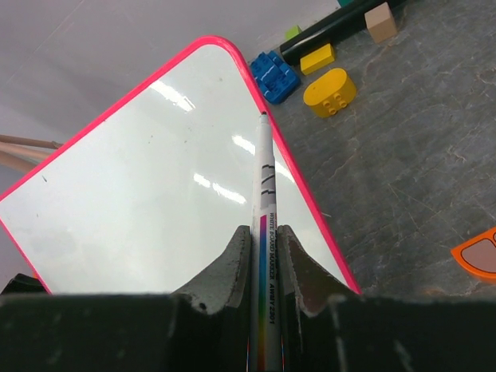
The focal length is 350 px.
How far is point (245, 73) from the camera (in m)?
0.236
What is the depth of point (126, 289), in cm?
35.0
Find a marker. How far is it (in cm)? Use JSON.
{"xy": [265, 359], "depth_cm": 9.2}
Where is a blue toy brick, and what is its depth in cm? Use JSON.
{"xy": [277, 79], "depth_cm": 52.0}
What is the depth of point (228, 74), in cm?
24.1
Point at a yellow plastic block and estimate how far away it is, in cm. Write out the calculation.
Location: (331, 91)
Endpoints: (311, 107), (350, 79)
Size in the image = √((350 - 311)² + (107 - 79)²) = 48 px
Actual size ≈ 5.9 cm
Distance = focal length × actual size / size in the image = 350 × 5.9 / 48 = 43.0 cm
